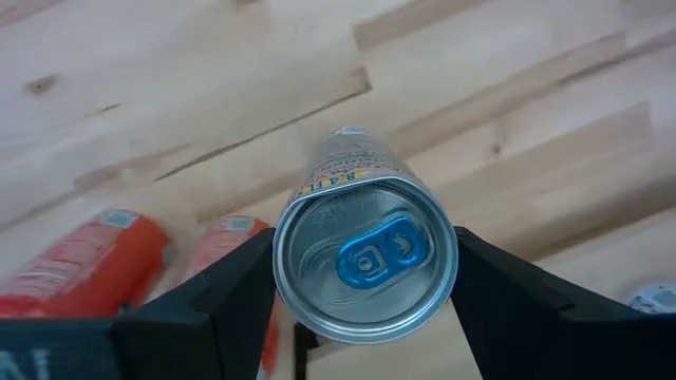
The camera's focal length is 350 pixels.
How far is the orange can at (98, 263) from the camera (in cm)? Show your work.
Actual span ≈ 8.1 cm
Endpoints: (26, 263), (164, 263)
Span in the image = 164 − 26 = 138 px
Distance = focal length × actual span ÷ span in the image = 350 × 8.1 ÷ 138 = 20.5 cm
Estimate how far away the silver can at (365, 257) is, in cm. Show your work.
Actual span ≈ 5.2 cm
Endpoints: (300, 186), (425, 321)
Span in the image = √((425 − 300)² + (321 − 186)²) = 184 px
Distance = focal length × actual span ÷ span in the image = 350 × 5.2 ÷ 184 = 9.9 cm
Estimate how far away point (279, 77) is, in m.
0.235
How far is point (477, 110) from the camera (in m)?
0.257
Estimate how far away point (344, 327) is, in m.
0.098
